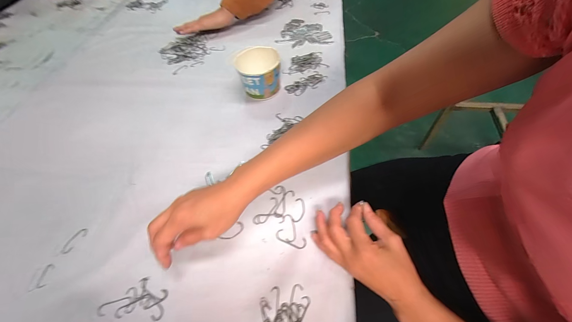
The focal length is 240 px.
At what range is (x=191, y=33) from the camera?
0.666 m

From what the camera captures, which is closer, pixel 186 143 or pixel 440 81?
pixel 440 81

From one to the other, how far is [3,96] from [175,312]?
69.4cm

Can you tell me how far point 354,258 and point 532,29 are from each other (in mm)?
260

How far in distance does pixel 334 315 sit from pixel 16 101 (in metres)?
0.813

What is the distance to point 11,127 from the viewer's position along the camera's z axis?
0.514 m

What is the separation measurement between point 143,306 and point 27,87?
65.6 cm

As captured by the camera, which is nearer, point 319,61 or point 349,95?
point 349,95

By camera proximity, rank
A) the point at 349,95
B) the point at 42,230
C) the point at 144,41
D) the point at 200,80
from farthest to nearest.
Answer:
the point at 144,41 → the point at 200,80 → the point at 42,230 → the point at 349,95

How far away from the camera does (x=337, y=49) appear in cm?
60.3

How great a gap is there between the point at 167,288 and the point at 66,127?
1.431 feet

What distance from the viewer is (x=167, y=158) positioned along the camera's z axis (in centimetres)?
45.1

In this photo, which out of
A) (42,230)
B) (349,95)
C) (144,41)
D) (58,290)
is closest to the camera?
(349,95)

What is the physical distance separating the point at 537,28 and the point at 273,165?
0.249 m

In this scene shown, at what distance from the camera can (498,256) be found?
10.92 inches

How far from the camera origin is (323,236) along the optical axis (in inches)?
12.50

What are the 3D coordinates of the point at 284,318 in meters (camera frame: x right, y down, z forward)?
(-0.002, 0.192, 0.293)

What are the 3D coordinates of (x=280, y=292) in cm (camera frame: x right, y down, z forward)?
(-0.7, 17.0, 30.9)

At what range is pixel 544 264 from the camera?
0.630 feet

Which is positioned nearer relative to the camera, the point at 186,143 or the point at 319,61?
the point at 186,143

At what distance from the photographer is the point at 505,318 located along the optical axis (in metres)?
0.283

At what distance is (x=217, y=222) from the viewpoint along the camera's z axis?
27.4 cm

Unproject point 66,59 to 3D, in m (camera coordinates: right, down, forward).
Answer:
(-0.612, -0.283, 0.671)
